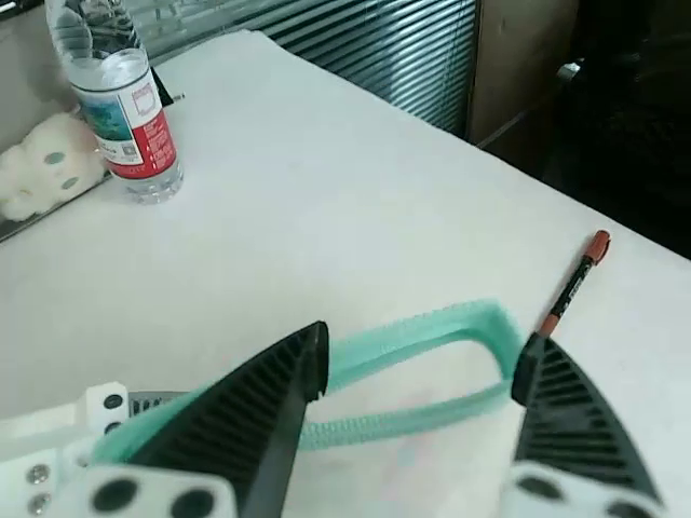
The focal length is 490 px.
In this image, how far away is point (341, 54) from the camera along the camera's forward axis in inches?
37.56

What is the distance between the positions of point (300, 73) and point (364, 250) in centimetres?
30.4

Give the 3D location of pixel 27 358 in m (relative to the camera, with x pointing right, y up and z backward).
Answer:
(-0.243, -0.074, -0.361)

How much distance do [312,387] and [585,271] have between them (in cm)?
35.3

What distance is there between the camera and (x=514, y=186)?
491 mm

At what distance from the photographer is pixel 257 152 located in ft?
1.704

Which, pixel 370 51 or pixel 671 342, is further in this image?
pixel 370 51

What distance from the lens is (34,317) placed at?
15.13 inches

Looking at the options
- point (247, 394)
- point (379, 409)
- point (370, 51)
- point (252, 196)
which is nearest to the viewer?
point (247, 394)

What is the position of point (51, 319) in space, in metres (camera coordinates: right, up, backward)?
(-0.238, -0.048, -0.383)

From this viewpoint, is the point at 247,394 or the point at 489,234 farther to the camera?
the point at 489,234

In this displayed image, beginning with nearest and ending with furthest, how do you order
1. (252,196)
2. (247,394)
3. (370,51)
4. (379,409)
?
(247,394) → (379,409) → (252,196) → (370,51)

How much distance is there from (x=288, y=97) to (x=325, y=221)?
0.211 meters

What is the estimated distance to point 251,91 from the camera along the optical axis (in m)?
0.593

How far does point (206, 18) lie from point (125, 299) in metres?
0.500

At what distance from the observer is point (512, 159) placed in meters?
1.501

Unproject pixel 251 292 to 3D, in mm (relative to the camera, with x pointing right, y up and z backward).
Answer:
(-87, -28, -403)

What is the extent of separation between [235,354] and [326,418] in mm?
85

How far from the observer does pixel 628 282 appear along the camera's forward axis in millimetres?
419

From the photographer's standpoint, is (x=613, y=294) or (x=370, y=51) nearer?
(x=613, y=294)

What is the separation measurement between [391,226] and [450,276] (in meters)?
0.076

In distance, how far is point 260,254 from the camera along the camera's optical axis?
0.431 metres

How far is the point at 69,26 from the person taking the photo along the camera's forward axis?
1.160ft
